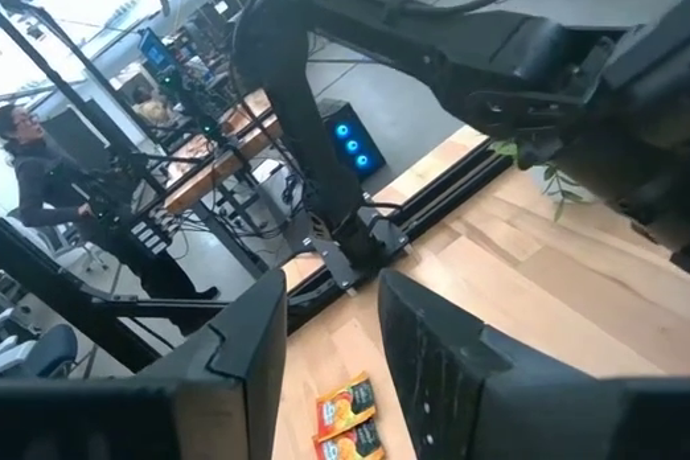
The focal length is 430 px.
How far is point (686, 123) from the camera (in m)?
0.218
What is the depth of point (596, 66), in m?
0.254
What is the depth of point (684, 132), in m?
0.223
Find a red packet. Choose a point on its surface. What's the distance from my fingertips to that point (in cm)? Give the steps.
Where the fingertips would meet: pixel (340, 293), depth: about 10.9 cm
Red packet: pixel (345, 406), depth: about 49.8 cm
Ahead = object depth - fingertip depth = 49.8 - 10.9 = 38.9 cm
Right of the fingertips: about 4.4 cm
Down from the fingertips: about 19.9 cm
Straight-line distance = sqrt(ahead^2 + right^2 + down^2) = sqrt(38.9^2 + 4.4^2 + 19.9^2) = 43.9 cm
